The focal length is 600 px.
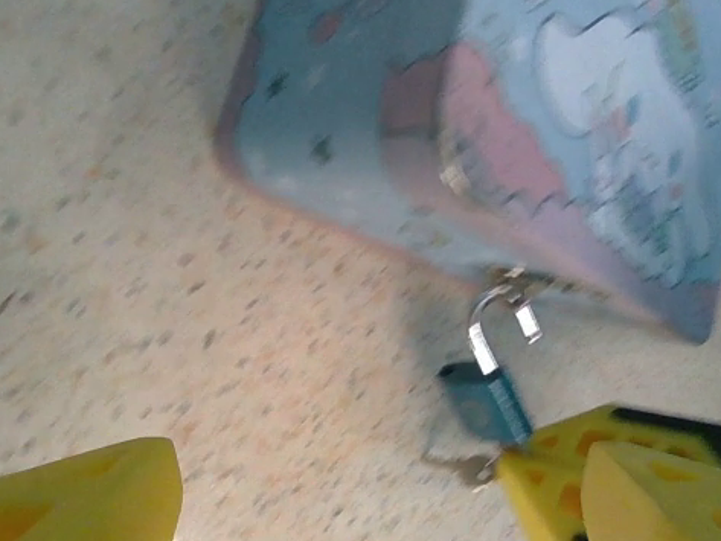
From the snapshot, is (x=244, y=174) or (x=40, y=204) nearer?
(x=40, y=204)

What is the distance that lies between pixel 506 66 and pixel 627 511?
7.6 cm

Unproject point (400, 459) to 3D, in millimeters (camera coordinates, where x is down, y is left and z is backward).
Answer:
(67, -14, -212)

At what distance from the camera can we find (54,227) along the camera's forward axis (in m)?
0.13

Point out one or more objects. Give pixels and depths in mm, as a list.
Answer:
- padlock (485,398): 178 mm

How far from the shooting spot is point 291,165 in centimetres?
13.2

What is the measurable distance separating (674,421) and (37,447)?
172 mm

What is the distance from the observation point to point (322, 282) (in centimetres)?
18.0

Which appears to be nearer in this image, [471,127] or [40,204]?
[471,127]

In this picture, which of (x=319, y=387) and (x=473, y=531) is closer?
(x=319, y=387)

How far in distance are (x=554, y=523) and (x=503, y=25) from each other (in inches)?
5.49

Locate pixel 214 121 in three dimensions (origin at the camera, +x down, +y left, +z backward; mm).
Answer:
(-38, 37, -150)

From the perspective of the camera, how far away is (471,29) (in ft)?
0.33

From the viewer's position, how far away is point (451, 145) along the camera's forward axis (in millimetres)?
100

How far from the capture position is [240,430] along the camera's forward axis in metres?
0.16

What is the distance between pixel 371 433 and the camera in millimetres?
200

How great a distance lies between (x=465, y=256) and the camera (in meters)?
0.17

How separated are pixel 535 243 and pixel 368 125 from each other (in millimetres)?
43
